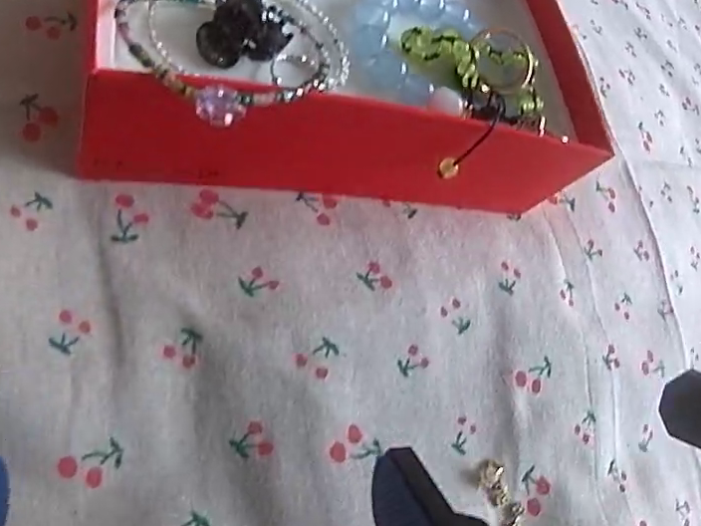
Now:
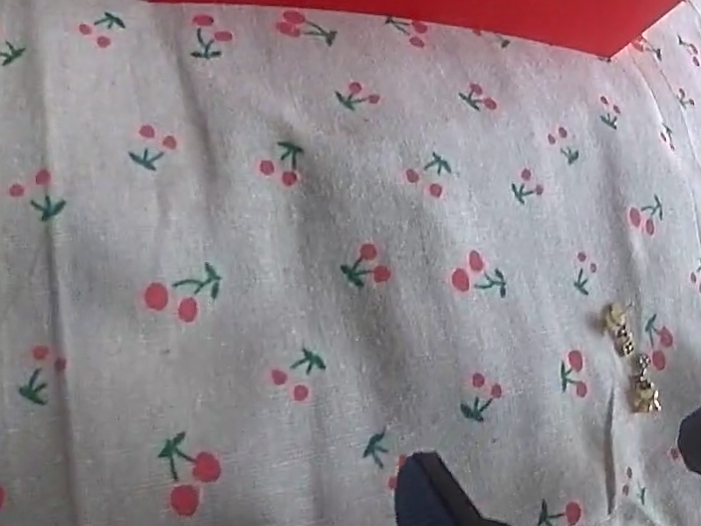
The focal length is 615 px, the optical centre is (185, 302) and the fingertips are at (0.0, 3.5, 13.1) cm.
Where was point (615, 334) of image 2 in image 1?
[489, 487]
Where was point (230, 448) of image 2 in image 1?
out of view
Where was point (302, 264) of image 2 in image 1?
[195, 438]
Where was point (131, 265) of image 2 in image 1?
[47, 441]
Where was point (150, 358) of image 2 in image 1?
[61, 518]
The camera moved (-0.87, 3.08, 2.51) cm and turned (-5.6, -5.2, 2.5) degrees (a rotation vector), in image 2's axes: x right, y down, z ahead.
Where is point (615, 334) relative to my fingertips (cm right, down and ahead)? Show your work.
Match in image 1: (489, 487)
Lens distortion: too large to triangulate
Estimated depth ~ 15.1 cm
Right of the camera ~ 12.9 cm
Down from the camera ~ 0.9 cm
From the fingertips = (right, down, depth) - fingertips = (12.9, 0.9, 15.1) - (0.0, 3.5, 13.1) = (12.9, -2.6, 2.0) cm
If I closed now, would that point be between the fingertips? no
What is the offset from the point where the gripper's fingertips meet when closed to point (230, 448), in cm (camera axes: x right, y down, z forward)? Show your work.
Match in image 1: out of view, so can't triangulate
Estimated depth ~ 13.1 cm
Right of the camera = (x - centre x) * depth / focal length = (230 - 185) * 13.1 / 615 = 1.0 cm
Down from the camera = (y - centre y) * depth / focal length = (448 - 302) * 13.1 / 615 = 3.1 cm
From the fingertips = (right, down, depth) - fingertips = (1.0, 3.1, 13.1) - (0.0, 3.5, 13.1) = (1.0, -0.4, 0.0) cm
If I closed now, would that point be between the fingertips? yes
